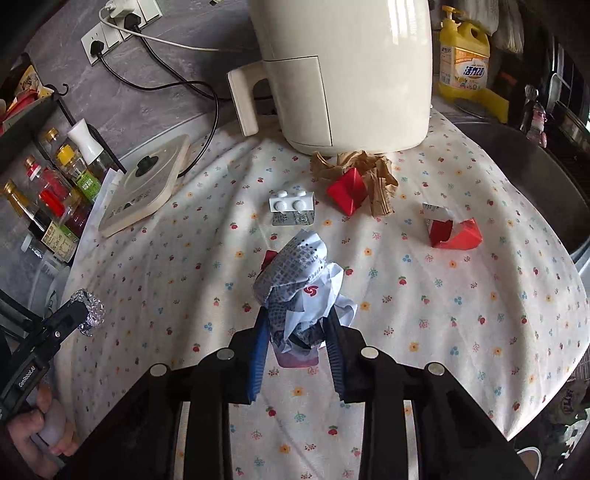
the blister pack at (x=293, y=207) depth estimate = 0.207 meters.
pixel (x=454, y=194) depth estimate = 0.198 meters.
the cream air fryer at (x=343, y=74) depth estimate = 0.163 meters.
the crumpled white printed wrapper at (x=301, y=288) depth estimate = 0.096 meters.
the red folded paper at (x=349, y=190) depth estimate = 0.202 meters.
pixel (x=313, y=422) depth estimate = 0.125 meters.
